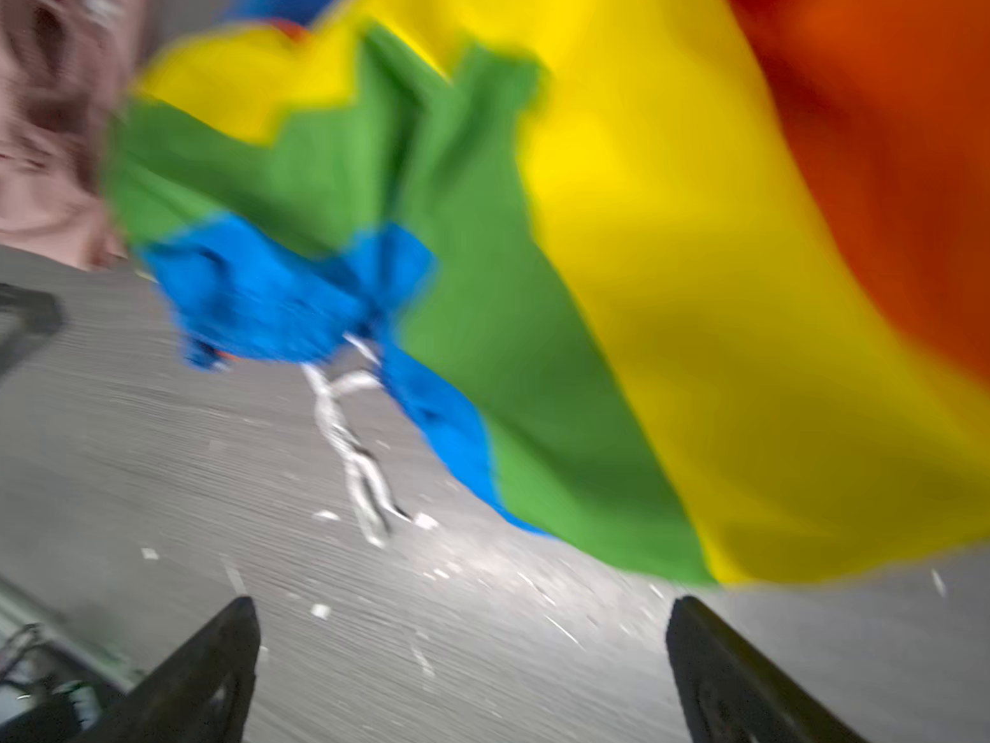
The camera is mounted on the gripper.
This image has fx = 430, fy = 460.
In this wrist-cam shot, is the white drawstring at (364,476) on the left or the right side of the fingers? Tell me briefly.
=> I'm going with left.
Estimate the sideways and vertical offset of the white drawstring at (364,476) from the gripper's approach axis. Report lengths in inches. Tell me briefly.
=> It's 2.6 in left and 3.6 in down.
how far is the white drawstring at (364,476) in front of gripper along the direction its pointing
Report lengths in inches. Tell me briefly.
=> That'd be 6.0 in.
